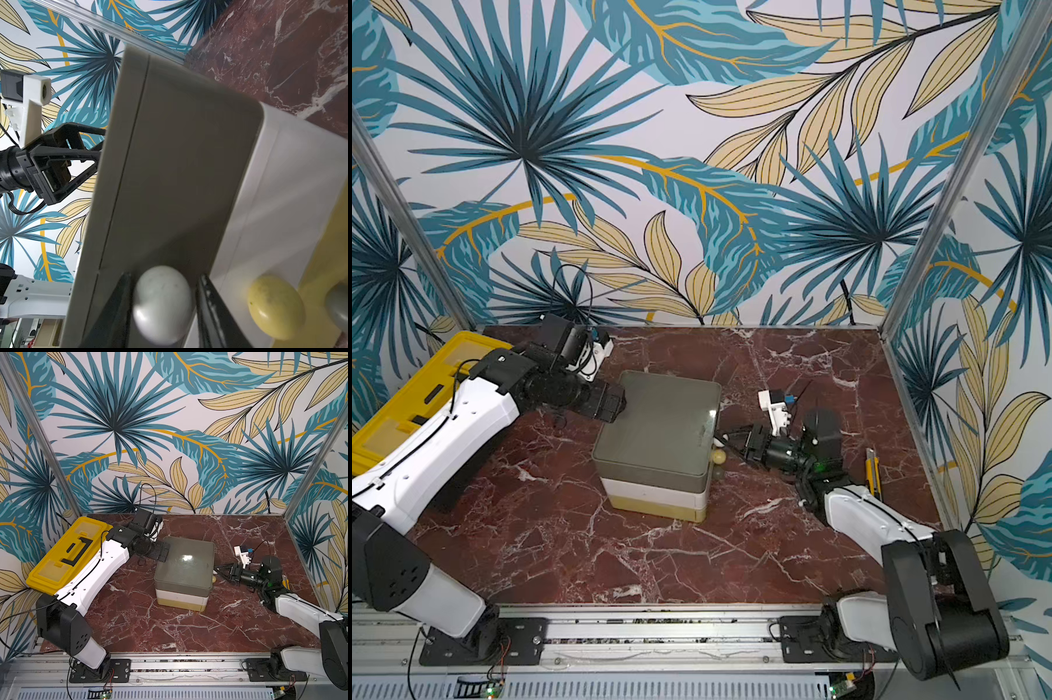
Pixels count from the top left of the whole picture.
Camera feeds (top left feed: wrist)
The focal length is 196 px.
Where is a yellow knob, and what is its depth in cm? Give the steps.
Position in the image: (275, 307)
Edge pixels: (257, 325), (293, 288)
Span in the image = √((293 − 257)² + (325 − 288)²) = 52 px
True span ≈ 2.8 cm
Distance = focal length × true span ÷ span in the image = 196 × 2.8 ÷ 52 = 10.6 cm
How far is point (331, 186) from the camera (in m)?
0.117
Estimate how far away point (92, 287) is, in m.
0.093
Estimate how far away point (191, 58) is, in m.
0.668
